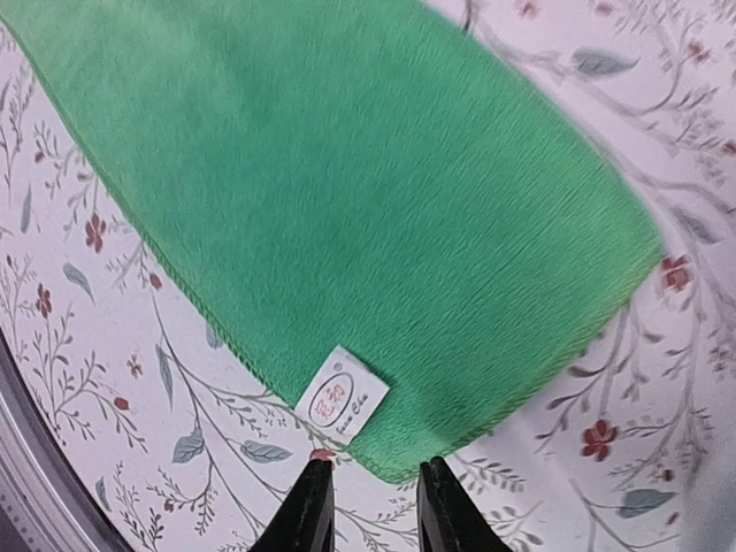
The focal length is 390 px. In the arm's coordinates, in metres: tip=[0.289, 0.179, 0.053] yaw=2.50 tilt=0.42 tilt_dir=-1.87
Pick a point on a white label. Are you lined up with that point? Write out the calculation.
White label: at (343, 396)
Where the gripper would land: (392, 410)
Error right in the picture ≈ -0.018 m
Error up in the picture ≈ 0.007 m
Picture right, in the arm's axes = (cos(yaw), sin(yaw)) = (cos(2.50), sin(2.50)) = (-0.801, 0.598)
Picture up, in the arm's axes = (-sin(yaw), cos(yaw)) = (-0.598, -0.801)
Move = error right × picture right + error up × picture up = -0.018 × (-0.801, 0.598) + 0.007 × (-0.598, -0.801) = (0.010, -0.016) m
Goal = tip + move = (0.289, 0.179) + (0.010, -0.016) = (0.299, 0.163) m
Distance to move = √(0.010² + (-0.016)²) = 0.019 m
Lined up (within 0.02 m)? 0.019 < 0.02, so yes
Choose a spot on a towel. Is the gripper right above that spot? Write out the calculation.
Towel: at (336, 171)
Where the gripper would land: (392, 410)
Error right in the picture ≈ -0.019 m
Error up in the picture ≈ 0.087 m
Picture right, in the arm's axes = (cos(yaw), sin(yaw)) = (cos(2.50), sin(2.50)) = (-0.801, 0.598)
Picture up, in the arm's axes = (-sin(yaw), cos(yaw)) = (-0.598, -0.801)
Move = error right × picture right + error up × picture up = -0.019 × (-0.801, 0.598) + 0.087 × (-0.598, -0.801) = (-0.037, -0.081) m
Goal = tip + move = (0.289, 0.179) + (-0.037, -0.081) = (0.252, 0.098) m
Distance to move = √((-0.037)² + (-0.081)²) = 0.089 m
Lined up (within 0.02 m)? 0.089 ≥ 0.02, so no
